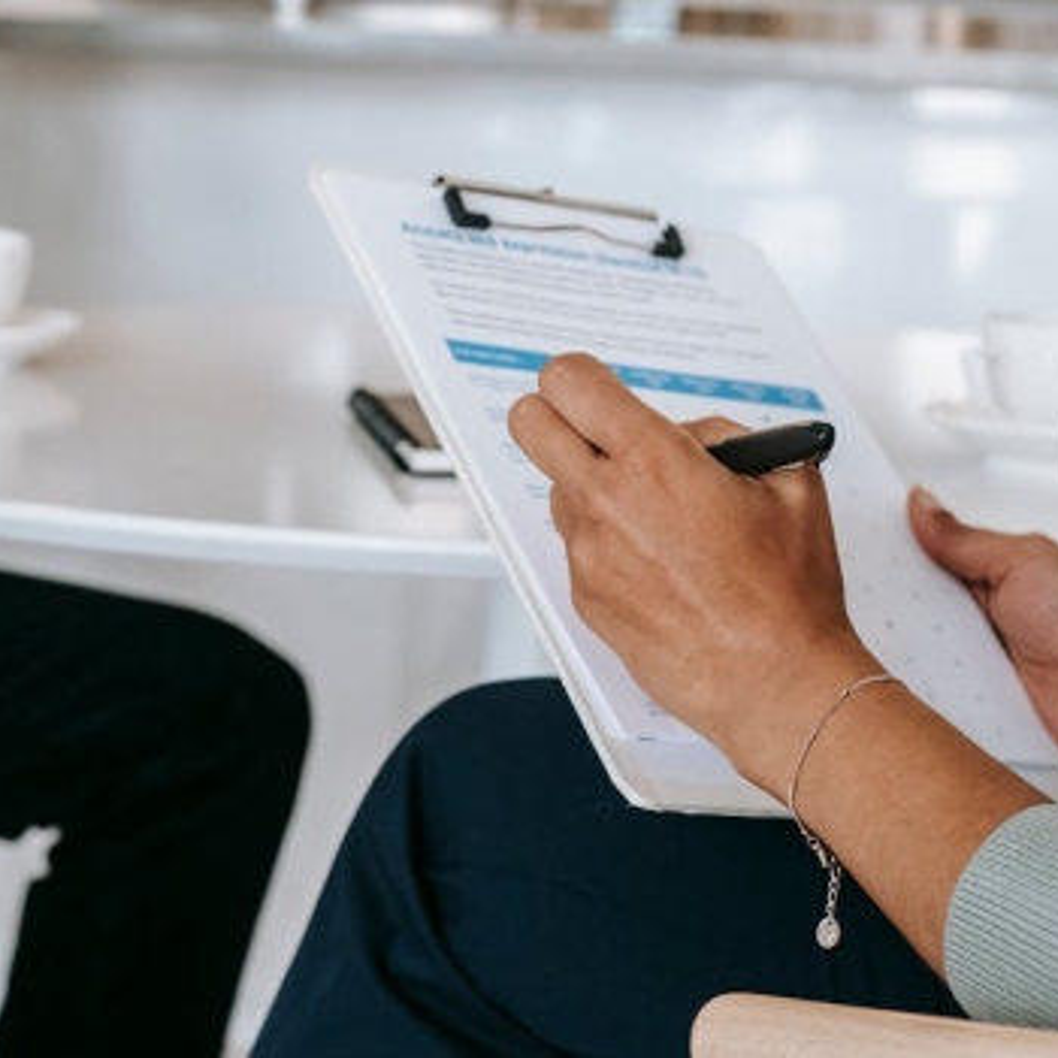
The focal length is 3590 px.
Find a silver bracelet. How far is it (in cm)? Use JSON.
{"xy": [805, 832], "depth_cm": 114.7}
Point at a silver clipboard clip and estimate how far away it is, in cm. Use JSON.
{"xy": [557, 201], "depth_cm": 142.1}
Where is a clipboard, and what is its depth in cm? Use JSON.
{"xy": [684, 364], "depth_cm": 134.2}
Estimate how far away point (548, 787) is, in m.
1.248
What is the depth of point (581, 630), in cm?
118.1
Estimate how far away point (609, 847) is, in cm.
122.1
